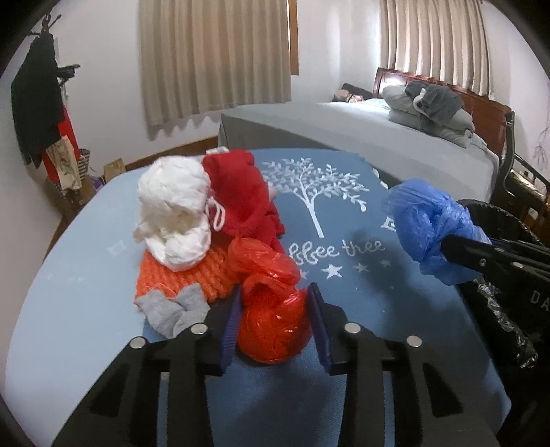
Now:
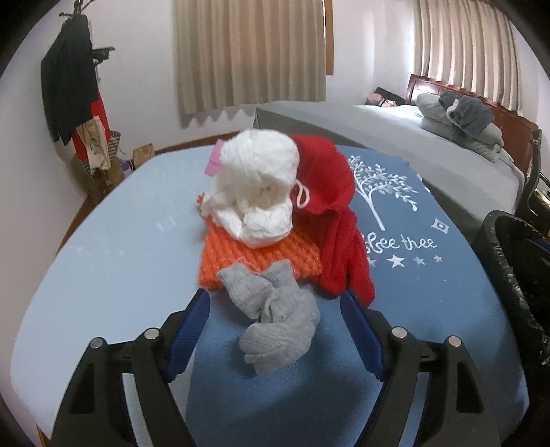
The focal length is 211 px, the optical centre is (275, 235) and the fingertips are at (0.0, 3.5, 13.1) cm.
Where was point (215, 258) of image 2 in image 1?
[145, 283]
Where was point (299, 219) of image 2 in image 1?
[218, 239]
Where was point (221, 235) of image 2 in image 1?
[152, 260]
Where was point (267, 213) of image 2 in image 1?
[182, 239]
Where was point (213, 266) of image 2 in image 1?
[143, 291]
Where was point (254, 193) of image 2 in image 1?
[171, 220]
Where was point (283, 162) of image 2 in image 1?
[188, 189]
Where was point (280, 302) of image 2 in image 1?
[183, 327]
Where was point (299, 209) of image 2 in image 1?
[216, 231]
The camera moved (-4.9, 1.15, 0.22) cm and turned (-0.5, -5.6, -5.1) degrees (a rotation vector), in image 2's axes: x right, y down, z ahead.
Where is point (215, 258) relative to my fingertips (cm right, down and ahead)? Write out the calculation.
In image 1: (145, 283)
Lens distortion: too large to triangulate
Depth ≈ 15.4 cm
Right of the camera ≈ -4.5 cm
Down from the camera ≈ 1.8 cm
From the fingertips = (right, down, depth) - fingertips = (-4.5, 1.8, 15.4) - (0.0, 3.5, 13.1) = (-4.5, -1.7, 2.3) cm
Between the fingers? no
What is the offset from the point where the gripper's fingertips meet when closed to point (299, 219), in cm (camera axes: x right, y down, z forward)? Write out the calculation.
In image 1: (218, 239)
Lens distortion: small
Corrected for the turn = (218, 239) rotated by (0.5, 5.6, 5.1) degrees = (240, 233)
Parallax in x = 240 - 299 = -59 px
Pixels from centre = 240 - 275 = -35 px
Depth = (focal length × move right - pixels from centre × move ahead) / parallax = (211 × (-4.9) - (-35) × 0.22) / (-59) = (-1033.9 - (-7.7)) / (-59) = -1026.2 / (-59) = 17.4 cm
Right of the camera = (x - centre x) × depth / focal length = (299 - 275) × 17.4 / 211 = 2.0 cm
Down from the camera = (y - centre y) × depth / focal length = (219 - 235) × 17.4 / 211 = -1.3 cm
From the fingertips = (right, down, depth) - fingertips = (2.0, -1.3, 17.4) - (0.0, 3.5, 13.1) = (2.0, -4.8, 4.3) cm
Between the fingers? no
